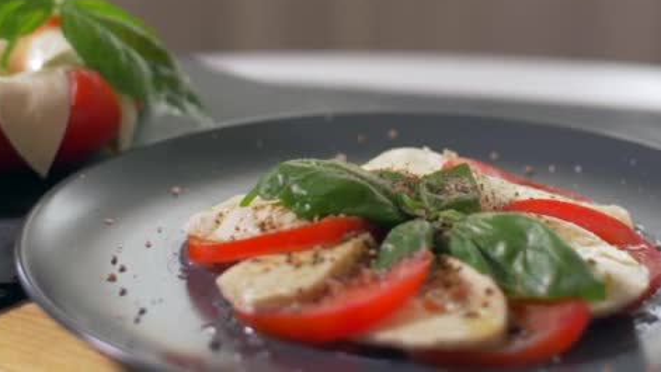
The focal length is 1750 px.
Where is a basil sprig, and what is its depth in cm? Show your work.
Pixel: (435, 223)
Edges: (270, 170), (604, 285)
Size in the image = √((604 - 270)² + (285 - 170)²) = 353 px
Real size ≈ 11.2 cm
Distance from the camera = focal length × real size / size in the image = 1750 × 11.2 / 353 = 55.5 cm
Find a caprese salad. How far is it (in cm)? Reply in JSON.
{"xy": [425, 257], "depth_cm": 53.1}
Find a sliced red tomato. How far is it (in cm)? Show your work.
Pixel: (344, 306)
Edges: (258, 330), (427, 274)
Size in the image = √((427 - 258)² + (330 - 274)²) = 178 px
Real size ≈ 5.2 cm
Distance from the camera = focal length × real size / size in the image = 1750 × 5.2 / 178 = 51.1 cm
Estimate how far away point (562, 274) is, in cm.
51.3
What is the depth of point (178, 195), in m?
0.650
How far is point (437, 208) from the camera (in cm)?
57.0
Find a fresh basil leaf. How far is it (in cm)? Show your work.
Pixel: (329, 191)
Edges: (260, 178), (406, 216)
Size in the image = √((406 - 260)² + (216 - 178)²) = 151 px
Real size ≈ 4.9 cm
Distance from the camera = focal length × real size / size in the image = 1750 × 4.9 / 151 = 56.8 cm
